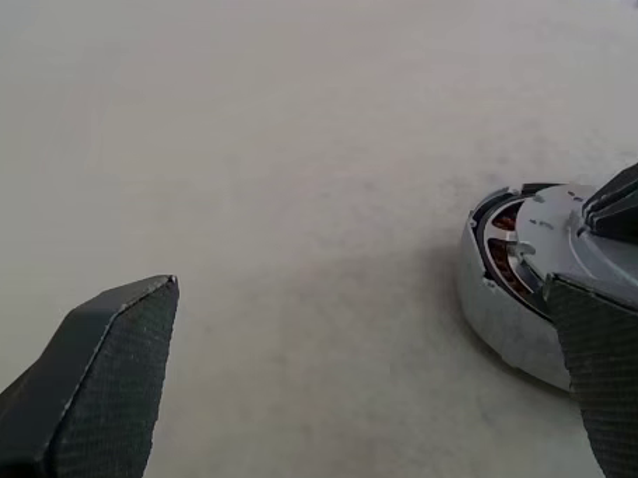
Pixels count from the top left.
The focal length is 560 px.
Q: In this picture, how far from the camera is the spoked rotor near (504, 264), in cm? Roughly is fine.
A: 19 centimeters
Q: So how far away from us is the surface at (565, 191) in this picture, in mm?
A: 213 millimeters
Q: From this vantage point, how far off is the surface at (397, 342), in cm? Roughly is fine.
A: 20 centimeters
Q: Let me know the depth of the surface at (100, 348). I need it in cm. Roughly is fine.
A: 7 centimeters
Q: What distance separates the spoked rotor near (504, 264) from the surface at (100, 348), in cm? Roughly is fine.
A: 15 centimeters
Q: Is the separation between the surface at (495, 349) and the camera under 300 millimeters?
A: yes
